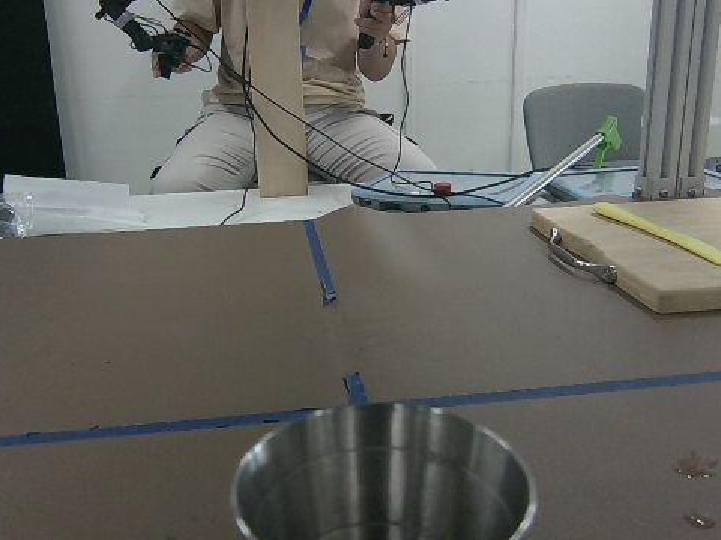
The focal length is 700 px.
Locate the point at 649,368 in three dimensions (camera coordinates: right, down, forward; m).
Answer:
(0.162, 0.055, 0.399)

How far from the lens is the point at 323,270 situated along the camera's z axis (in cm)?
57.8

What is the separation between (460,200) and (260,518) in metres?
1.022

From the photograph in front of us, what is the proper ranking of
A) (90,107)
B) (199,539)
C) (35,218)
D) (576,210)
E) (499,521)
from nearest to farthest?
1. (499,521)
2. (199,539)
3. (576,210)
4. (35,218)
5. (90,107)

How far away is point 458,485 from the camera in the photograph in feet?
0.475

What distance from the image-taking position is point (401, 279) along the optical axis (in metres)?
0.553

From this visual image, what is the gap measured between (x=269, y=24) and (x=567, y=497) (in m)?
1.116

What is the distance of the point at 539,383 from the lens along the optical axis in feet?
1.265

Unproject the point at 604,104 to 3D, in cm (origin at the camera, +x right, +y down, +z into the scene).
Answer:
(75.3, -51.3, 216.0)

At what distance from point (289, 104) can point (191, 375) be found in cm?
95.3

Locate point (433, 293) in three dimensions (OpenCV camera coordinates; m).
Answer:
(0.054, 0.017, 0.522)

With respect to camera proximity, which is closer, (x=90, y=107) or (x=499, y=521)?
(x=499, y=521)

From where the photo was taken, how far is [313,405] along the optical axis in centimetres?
36.8

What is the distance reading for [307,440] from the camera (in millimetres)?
144

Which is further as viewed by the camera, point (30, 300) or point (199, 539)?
point (30, 300)

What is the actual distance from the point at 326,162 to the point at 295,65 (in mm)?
411

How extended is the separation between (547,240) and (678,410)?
30.0 cm

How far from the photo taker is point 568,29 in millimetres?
2665

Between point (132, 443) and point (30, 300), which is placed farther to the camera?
point (30, 300)

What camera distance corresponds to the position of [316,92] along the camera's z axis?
5.630ft

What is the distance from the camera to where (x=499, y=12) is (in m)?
2.596

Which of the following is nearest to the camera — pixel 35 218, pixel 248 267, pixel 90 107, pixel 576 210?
pixel 248 267

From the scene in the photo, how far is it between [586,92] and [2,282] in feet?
6.332
